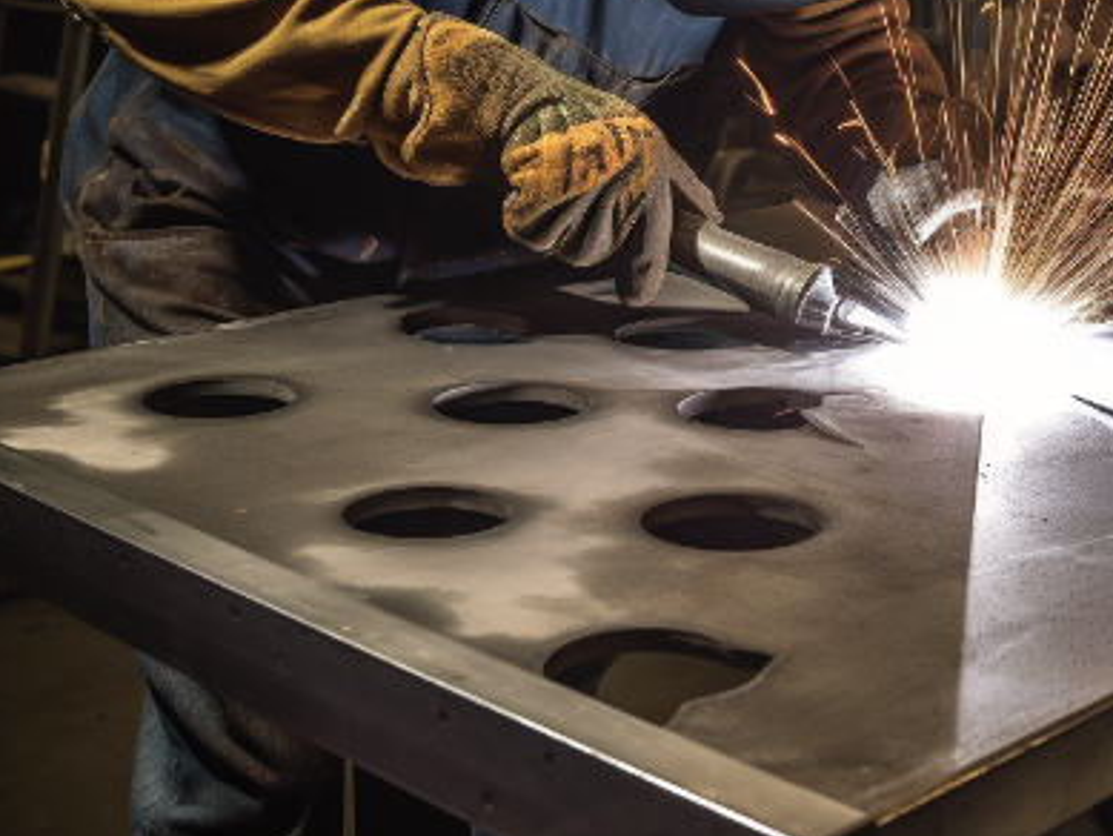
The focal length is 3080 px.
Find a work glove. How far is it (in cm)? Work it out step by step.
Location: (585, 173)
Edges: (487, 50), (668, 264)
Size in the image = √((668 − 487)² + (264 − 50)²) = 280 px
True size ≈ 18.9 cm
Depth = focal length × true size / size in the image = 3080 × 18.9 / 280 = 207.9 cm
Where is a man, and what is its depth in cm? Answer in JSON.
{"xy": [504, 67], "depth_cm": 207.5}
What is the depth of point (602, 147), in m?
2.067
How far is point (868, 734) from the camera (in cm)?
153.8
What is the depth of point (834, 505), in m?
1.826
